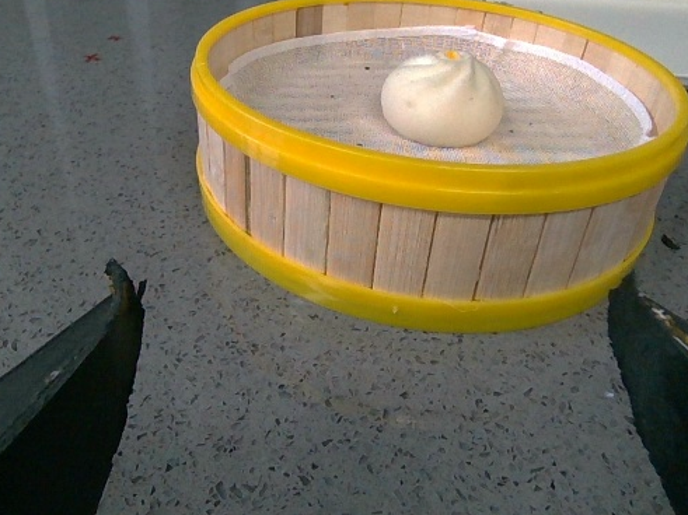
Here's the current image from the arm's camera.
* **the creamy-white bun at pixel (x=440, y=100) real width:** 5.7 centimeters
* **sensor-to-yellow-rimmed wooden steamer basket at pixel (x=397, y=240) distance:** 18.3 centimeters
